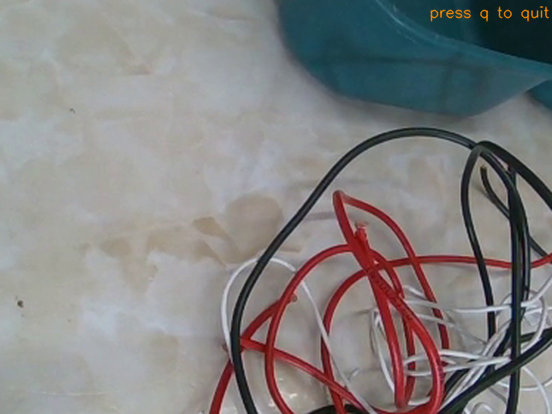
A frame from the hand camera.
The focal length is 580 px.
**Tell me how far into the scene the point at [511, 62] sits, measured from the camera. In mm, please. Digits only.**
243

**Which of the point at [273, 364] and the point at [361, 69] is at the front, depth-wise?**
point at [273, 364]

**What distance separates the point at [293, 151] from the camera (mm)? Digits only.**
257

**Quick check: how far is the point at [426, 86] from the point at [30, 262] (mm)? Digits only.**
181

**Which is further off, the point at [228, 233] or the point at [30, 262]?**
point at [228, 233]

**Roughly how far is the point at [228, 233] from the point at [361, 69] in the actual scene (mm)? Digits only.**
94

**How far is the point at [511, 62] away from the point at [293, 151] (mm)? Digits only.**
99

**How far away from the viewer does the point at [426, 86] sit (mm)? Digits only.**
262

